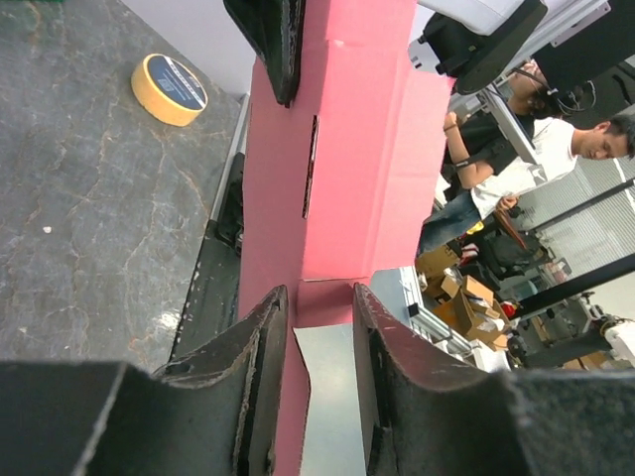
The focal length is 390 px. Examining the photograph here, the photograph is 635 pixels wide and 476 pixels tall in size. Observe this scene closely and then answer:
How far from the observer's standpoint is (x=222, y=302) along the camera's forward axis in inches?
18.66

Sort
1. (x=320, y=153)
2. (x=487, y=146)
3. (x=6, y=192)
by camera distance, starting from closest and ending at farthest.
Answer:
(x=320, y=153)
(x=6, y=192)
(x=487, y=146)

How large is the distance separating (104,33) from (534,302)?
14.718 ft

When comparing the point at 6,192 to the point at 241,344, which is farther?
the point at 6,192

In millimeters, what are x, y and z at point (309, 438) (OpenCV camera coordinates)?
(-18, 242, 468)

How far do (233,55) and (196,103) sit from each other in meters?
0.215

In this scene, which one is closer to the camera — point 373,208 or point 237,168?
point 373,208

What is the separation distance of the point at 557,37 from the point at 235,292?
899 millimetres

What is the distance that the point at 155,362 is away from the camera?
1.227 feet

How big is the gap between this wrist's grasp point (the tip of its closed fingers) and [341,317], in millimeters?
14

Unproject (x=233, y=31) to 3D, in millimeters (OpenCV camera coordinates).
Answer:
(-164, -377, 701)

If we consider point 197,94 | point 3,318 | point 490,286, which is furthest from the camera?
point 490,286

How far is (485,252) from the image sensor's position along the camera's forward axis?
388.3 cm

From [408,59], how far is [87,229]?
1.240 feet

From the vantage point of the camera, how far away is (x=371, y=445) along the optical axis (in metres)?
0.087

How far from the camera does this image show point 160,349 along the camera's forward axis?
38.5 cm

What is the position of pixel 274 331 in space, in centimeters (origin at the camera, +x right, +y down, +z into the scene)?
(-1.4, 2.6, 10.8)

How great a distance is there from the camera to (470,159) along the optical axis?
1.488m

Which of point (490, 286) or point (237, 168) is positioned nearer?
point (237, 168)

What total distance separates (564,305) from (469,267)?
1.722m

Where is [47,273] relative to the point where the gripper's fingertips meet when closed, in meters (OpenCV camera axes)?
(-0.241, 0.011, 0.190)

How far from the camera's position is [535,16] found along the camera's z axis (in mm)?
407

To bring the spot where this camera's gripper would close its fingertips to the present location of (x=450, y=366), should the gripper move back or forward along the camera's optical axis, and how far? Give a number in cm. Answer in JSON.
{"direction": "back", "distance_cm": 7.7}

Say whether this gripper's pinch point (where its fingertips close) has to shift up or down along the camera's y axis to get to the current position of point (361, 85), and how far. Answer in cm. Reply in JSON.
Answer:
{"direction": "up", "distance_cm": 6.7}

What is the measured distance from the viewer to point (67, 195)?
39.0cm

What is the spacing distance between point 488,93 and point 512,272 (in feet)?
10.985

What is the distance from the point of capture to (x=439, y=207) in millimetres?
1529
